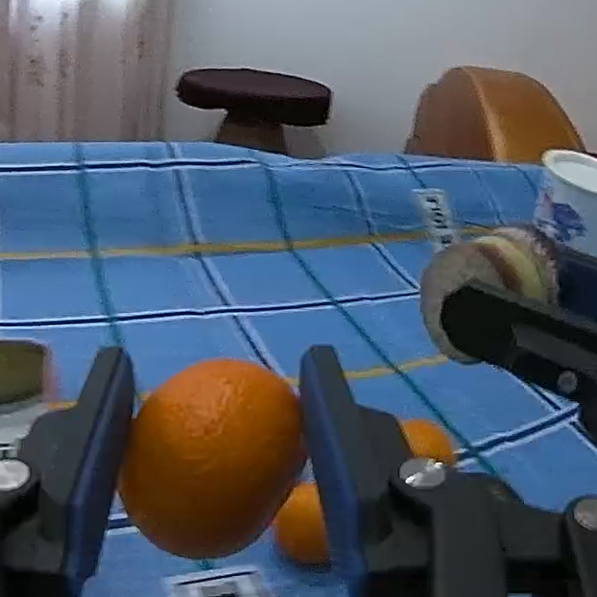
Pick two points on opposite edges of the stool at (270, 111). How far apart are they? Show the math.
Actual span ≈ 56.4 cm
Edge pixels: (177, 94), (325, 121)
Apparent span = √((325 − 177)² + (121 − 94)²) = 150 px
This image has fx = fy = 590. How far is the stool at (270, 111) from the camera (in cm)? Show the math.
Depth = focal length × actual span / apparent span = 590 × 56.4 / 150 = 221.8 cm
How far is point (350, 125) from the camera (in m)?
2.569
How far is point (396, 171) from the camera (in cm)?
53.1
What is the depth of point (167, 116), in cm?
262.5
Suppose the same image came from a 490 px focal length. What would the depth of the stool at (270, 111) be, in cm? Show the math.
Depth = focal length × actual span / apparent span = 490 × 56.4 / 150 = 184.2 cm
